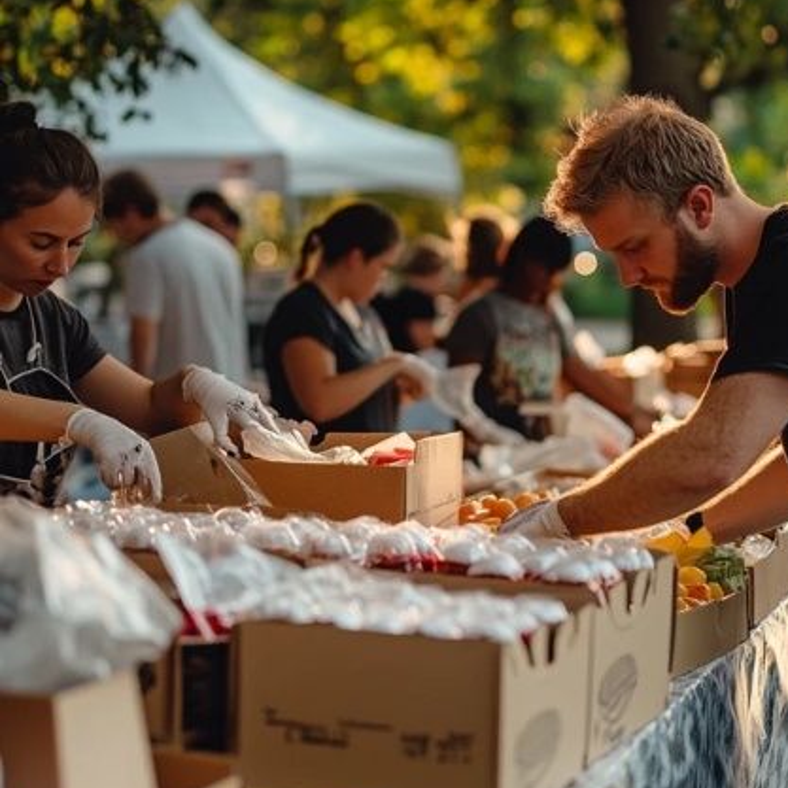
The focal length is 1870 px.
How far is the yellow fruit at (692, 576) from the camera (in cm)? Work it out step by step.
Opposite edges: (677, 578), (708, 579)
Real span: about 6.1 cm
Apparent span = sqrt((708 - 677)^2 + (579 - 578)^2) = 31 px
Depth = focal length * real span / apparent span = 1870 * 6.1 / 31 = 368.0 cm
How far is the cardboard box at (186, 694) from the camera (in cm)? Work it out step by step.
Opposite edges: (186, 635), (186, 749)
Real span: about 15.6 cm
Apparent span = 749 - 635 = 114 px
Depth = focal length * real span / apparent span = 1870 * 15.6 / 114 = 255.9 cm
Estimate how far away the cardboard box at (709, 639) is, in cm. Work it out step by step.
Opposite edges: (745, 590), (674, 677)
Real span: about 21.0 cm
Apparent span = sqrt((745 - 674)^2 + (677 - 590)^2) = 112 px
Depth = focal length * real span / apparent span = 1870 * 21.0 / 112 = 350.6 cm
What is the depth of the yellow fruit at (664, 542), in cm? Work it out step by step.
Opposite edges: (648, 541), (686, 541)
Real span: about 8.3 cm
Apparent span = 686 - 648 = 38 px
Depth = focal length * real span / apparent span = 1870 * 8.3 / 38 = 408.4 cm
